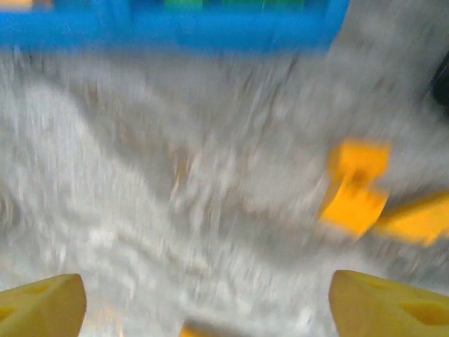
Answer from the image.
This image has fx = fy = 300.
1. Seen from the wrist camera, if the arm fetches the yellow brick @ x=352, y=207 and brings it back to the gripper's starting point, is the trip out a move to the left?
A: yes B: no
B
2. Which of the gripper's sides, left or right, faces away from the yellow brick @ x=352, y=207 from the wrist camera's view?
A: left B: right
A
